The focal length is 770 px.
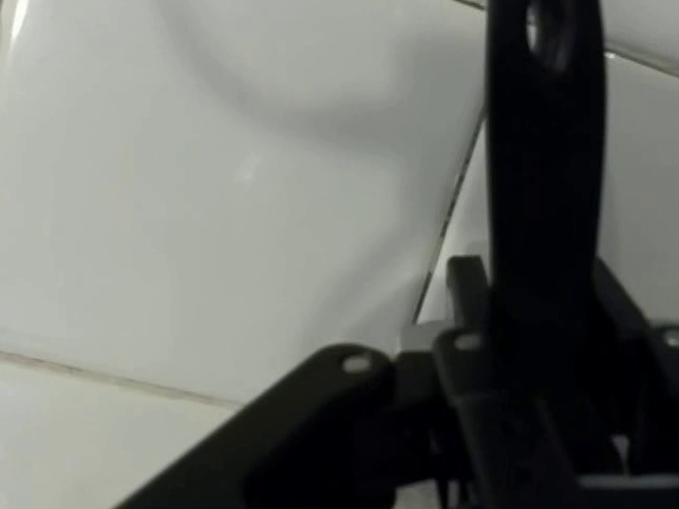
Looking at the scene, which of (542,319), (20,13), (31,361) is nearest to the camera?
(542,319)

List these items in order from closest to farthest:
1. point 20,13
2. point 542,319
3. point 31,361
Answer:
point 542,319 < point 20,13 < point 31,361

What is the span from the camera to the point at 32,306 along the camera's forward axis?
0.617 feet

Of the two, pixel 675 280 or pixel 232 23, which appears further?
pixel 675 280

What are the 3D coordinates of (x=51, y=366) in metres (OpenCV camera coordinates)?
(-0.069, 0.027, 0.192)

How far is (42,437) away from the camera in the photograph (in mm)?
197

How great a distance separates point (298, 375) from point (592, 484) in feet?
0.150

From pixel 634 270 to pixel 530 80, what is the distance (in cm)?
8.7

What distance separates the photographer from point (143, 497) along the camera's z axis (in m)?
0.096

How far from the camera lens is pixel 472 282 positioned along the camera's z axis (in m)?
0.153

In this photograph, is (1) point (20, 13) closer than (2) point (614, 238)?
Yes

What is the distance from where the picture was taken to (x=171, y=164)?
182 mm

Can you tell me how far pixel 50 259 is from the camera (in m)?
0.186

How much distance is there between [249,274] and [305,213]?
0.020m

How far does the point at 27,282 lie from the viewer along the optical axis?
0.612ft

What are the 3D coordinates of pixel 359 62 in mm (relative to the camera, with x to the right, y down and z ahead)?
(5, -45, 180)

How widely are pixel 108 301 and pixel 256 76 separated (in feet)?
0.210

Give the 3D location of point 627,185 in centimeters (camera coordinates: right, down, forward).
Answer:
(7.4, -1.8, 19.3)

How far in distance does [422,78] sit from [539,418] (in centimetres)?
10.4

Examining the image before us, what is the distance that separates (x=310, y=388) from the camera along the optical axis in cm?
11.6

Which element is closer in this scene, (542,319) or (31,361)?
(542,319)

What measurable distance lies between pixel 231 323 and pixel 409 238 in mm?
48

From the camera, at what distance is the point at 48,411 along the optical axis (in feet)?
0.640
